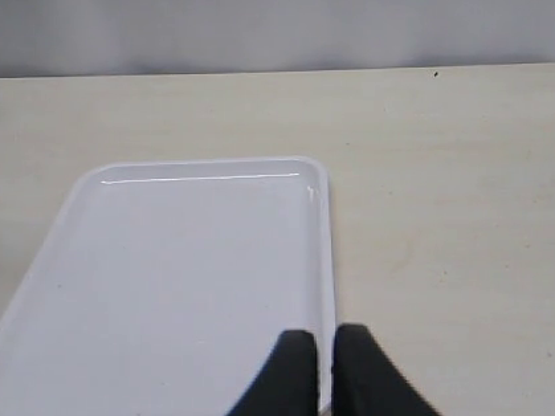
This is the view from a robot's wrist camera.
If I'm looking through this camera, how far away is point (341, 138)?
The distance between the lens and point (341, 138) is 0.593 metres.
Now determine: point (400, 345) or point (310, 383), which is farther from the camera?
Between point (400, 345) and point (310, 383), the greater distance from the camera belongs to point (400, 345).
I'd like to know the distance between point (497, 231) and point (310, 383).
Measured point to point, point (497, 231) and point (310, 383) are 0.399 metres apart.
